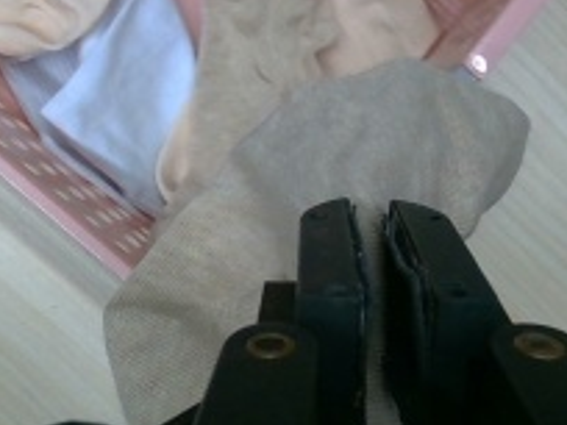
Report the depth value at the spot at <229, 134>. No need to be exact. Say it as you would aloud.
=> twenty-nine centimetres
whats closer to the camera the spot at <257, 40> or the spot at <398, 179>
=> the spot at <398, 179>
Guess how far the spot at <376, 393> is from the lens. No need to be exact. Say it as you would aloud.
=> nine centimetres
